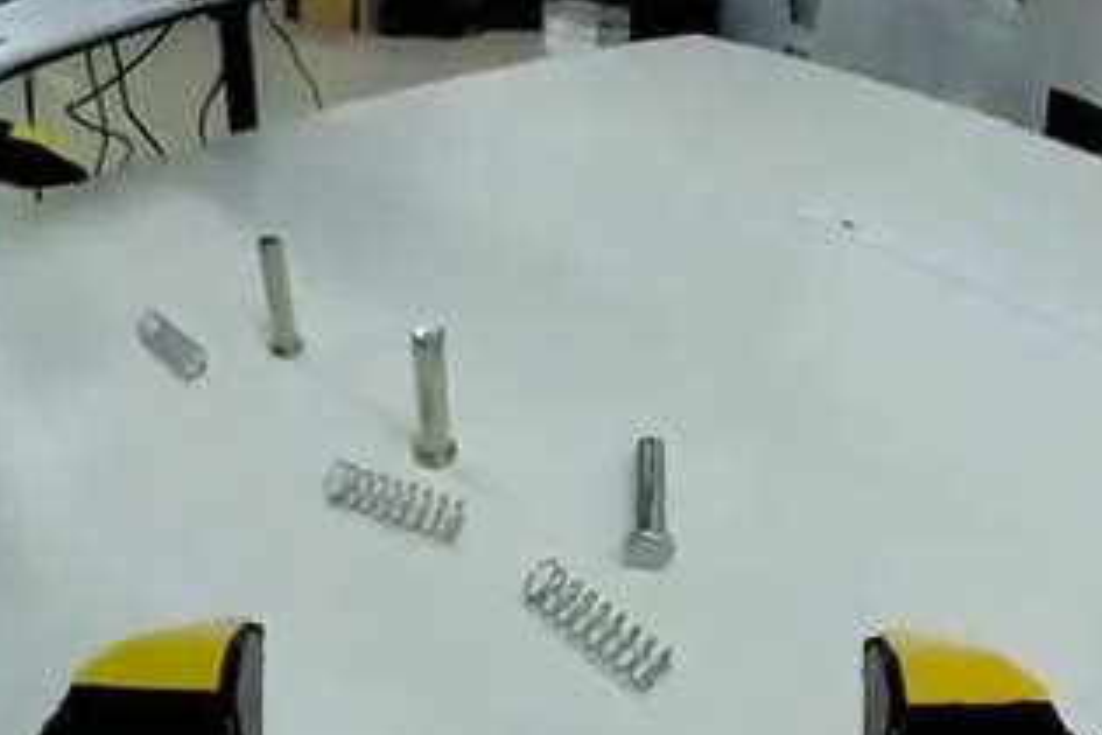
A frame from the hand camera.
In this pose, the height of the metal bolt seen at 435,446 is 2.2 inches.
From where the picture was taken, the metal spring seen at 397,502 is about 10.4 inches away.
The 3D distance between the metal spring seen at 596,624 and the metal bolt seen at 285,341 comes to 8.0 inches.
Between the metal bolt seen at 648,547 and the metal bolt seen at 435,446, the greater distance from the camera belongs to the metal bolt seen at 435,446.
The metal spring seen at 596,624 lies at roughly 8.8 inches from the camera.
